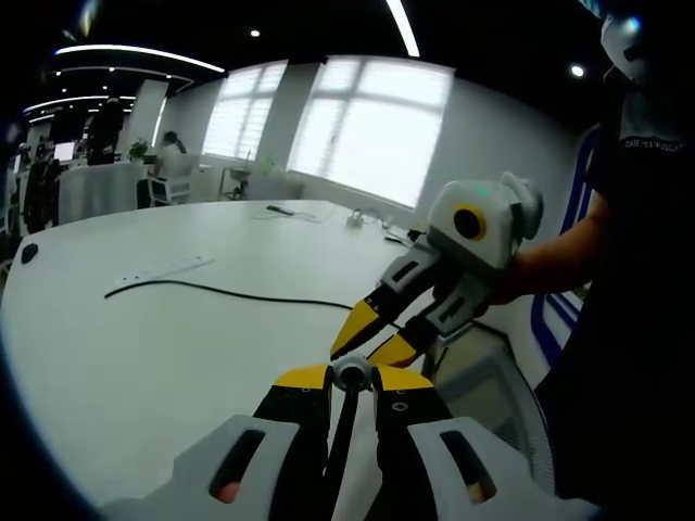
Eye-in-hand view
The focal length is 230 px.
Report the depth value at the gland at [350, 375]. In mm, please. 108 millimeters
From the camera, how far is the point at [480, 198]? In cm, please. 13 centimeters
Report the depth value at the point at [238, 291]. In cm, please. 47 centimeters
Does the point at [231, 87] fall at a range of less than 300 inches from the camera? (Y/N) Y
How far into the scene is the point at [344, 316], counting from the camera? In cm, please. 52 centimeters
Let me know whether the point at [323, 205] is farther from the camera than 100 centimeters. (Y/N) Y
